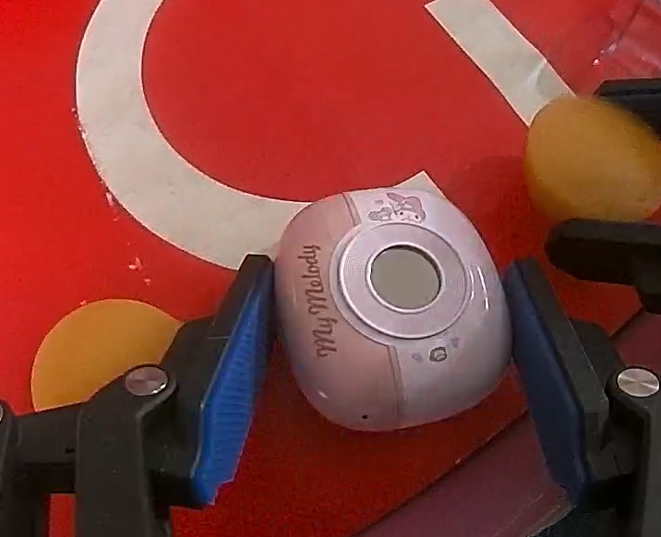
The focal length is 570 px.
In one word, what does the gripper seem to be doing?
Grasping
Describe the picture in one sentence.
A gripper with blue pads has its fingers on either side of a small, rounded pink and white My Melody item above a red surface with white markings, with rounded orange objects nearby.
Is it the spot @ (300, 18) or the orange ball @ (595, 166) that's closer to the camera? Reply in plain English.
The orange ball, it seems.
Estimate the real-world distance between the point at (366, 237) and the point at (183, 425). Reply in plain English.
Best guess: 5.1 centimeters.
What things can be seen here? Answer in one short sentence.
There is a rounded pink and white My Melody case, two orange rounded objects, a red surface with white markings, and black and blue gripper fingers.
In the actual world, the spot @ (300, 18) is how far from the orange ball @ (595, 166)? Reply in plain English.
It comes to 9.6 centimeters.
